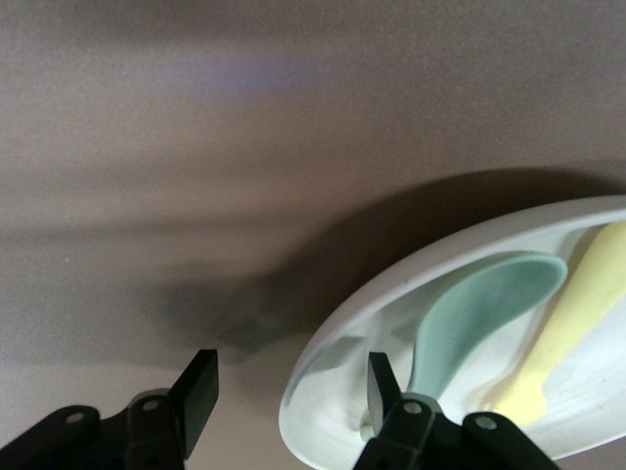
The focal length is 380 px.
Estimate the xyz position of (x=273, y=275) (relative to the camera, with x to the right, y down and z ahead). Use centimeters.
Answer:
(-1.5, 1.3, 13.2)

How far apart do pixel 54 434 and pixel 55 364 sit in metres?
0.061

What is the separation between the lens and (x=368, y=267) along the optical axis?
0.445 ft

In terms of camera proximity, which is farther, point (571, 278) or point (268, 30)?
point (571, 278)

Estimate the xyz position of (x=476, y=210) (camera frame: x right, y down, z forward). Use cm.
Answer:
(5.3, -1.0, 12.4)

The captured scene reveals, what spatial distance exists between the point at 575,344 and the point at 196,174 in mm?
188

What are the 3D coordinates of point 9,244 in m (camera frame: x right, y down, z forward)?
(-0.090, 0.001, 0.110)

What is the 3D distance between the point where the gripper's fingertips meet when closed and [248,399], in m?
0.035

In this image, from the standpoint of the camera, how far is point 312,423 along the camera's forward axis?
17.1 centimetres

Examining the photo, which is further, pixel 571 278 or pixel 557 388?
pixel 557 388

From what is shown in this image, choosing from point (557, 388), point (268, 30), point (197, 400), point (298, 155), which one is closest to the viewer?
point (268, 30)

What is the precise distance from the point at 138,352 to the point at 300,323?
0.218 ft

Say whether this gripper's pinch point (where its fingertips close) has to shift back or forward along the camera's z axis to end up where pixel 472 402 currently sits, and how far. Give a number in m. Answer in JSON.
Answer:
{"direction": "forward", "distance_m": 0.040}

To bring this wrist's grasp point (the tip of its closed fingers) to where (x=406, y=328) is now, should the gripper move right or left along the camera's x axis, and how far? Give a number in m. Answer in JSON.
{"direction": "right", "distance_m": 0.047}

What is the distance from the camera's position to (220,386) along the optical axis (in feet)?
0.575

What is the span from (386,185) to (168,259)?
73mm

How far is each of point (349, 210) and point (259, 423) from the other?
145 millimetres

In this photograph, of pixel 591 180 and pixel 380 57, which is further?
pixel 591 180

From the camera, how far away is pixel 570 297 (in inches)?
5.72

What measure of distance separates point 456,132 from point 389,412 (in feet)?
0.271

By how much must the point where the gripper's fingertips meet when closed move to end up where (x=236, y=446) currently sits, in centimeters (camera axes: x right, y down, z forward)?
(-3.7, 5.9, 5.7)

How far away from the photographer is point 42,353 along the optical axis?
14.5 centimetres

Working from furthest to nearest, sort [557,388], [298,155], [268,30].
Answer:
[557,388] > [298,155] > [268,30]

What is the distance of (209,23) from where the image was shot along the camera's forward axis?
0.261 feet

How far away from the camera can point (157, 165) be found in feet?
0.327

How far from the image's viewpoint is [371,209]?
11.8cm

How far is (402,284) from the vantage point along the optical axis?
10.4cm
